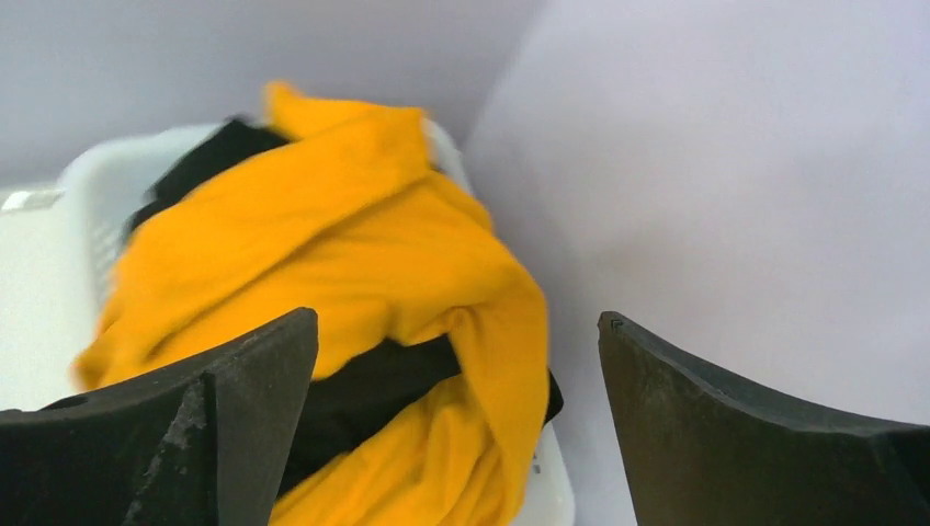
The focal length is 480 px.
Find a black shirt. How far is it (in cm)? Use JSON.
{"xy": [374, 395], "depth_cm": 27.4}
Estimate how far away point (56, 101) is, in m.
0.293
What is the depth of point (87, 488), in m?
0.061
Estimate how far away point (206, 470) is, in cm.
8.8
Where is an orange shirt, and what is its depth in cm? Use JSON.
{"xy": [362, 219], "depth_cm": 25.9}
